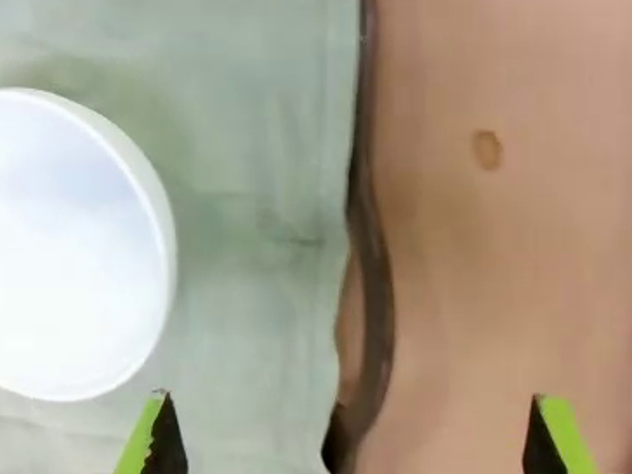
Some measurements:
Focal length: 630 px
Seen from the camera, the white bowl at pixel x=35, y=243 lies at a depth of 19.8 centimeters.
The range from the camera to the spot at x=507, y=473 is 27.7 centimeters.
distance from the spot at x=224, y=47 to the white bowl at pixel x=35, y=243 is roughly 9.2 centimeters
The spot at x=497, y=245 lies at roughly 23.5 centimeters from the camera.
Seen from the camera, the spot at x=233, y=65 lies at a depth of 21.0 centimeters.
